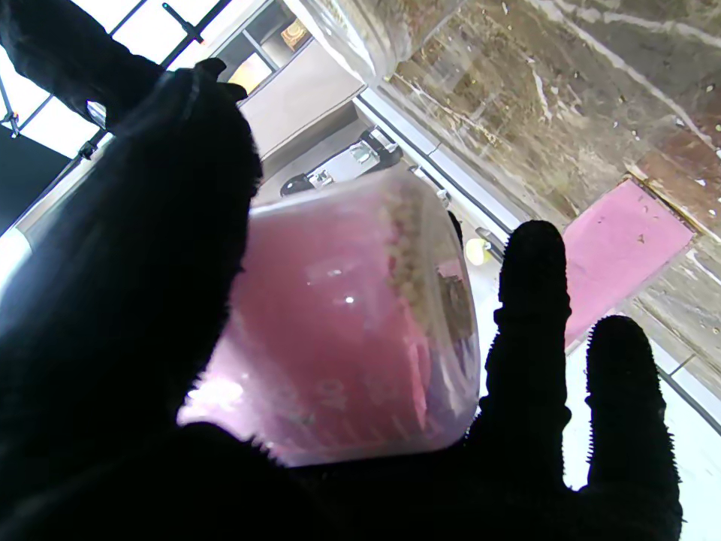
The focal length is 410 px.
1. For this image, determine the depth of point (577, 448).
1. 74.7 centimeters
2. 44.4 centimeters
2
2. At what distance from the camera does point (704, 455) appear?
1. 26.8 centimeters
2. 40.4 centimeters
2
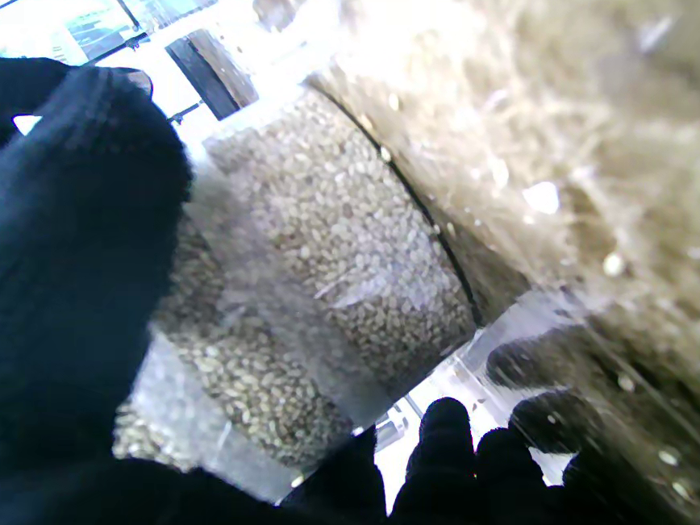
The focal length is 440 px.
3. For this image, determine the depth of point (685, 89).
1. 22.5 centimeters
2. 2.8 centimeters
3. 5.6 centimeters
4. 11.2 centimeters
2
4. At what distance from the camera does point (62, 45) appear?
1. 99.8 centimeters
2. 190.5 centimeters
2
